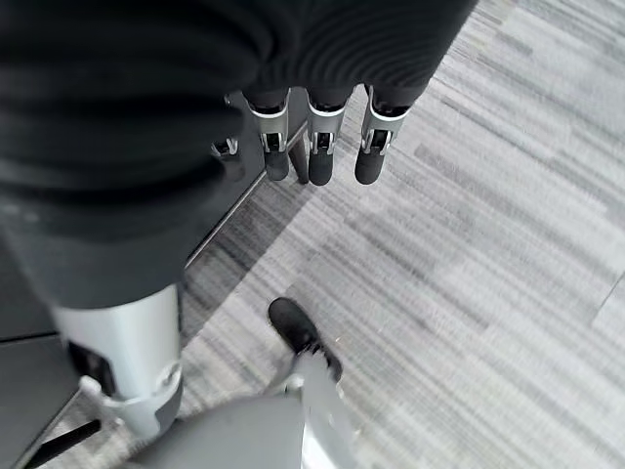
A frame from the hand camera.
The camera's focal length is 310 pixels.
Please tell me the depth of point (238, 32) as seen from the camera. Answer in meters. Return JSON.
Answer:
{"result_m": 0.056}
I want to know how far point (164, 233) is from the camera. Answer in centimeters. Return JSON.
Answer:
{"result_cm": 6.1}
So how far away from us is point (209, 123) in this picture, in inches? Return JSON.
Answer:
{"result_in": 2.4}
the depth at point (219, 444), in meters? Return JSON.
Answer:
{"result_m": 0.132}
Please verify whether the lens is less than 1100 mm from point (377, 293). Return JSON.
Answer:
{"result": true}
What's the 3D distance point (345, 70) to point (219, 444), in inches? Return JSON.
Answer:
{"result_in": 5.8}
